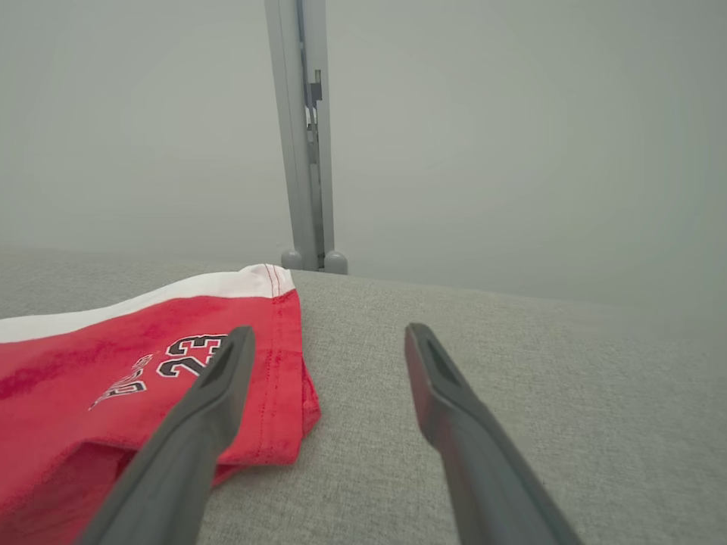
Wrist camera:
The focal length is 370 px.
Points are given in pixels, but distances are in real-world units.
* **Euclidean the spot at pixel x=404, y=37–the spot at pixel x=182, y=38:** 11.8 inches
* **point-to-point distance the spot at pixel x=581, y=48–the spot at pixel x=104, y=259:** 21.6 inches
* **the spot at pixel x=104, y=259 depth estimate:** 14.0 inches
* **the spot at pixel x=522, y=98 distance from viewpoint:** 18.4 inches
